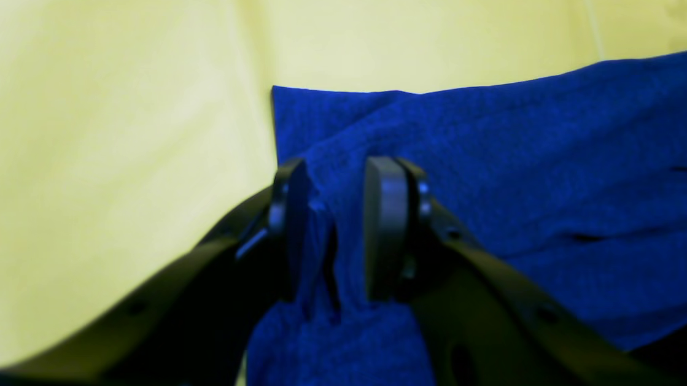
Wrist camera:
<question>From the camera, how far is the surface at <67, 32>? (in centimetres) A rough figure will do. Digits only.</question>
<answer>18</answer>
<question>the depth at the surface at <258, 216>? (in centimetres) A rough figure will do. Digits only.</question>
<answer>9</answer>
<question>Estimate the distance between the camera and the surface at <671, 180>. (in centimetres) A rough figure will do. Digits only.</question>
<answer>26</answer>
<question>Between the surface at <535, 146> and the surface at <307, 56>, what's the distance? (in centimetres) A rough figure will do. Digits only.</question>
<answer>17</answer>
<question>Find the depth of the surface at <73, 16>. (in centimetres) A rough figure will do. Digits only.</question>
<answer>18</answer>
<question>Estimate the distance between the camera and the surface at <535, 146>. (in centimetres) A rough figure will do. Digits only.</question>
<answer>23</answer>
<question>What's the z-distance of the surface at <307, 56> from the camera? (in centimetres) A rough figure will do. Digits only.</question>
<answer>20</answer>
